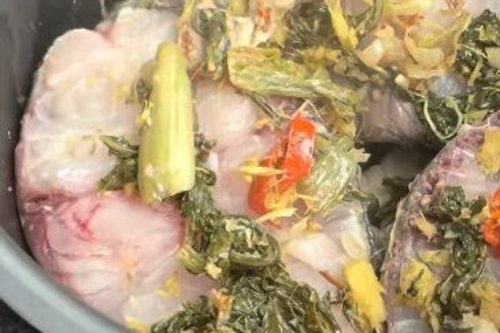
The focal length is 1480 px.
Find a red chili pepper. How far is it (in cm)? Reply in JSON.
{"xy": [286, 165], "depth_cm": 37.7}
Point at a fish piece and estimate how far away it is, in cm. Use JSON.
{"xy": [151, 236], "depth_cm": 36.3}
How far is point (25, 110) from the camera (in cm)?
38.6
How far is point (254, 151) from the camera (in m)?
0.38
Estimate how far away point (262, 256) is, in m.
0.36
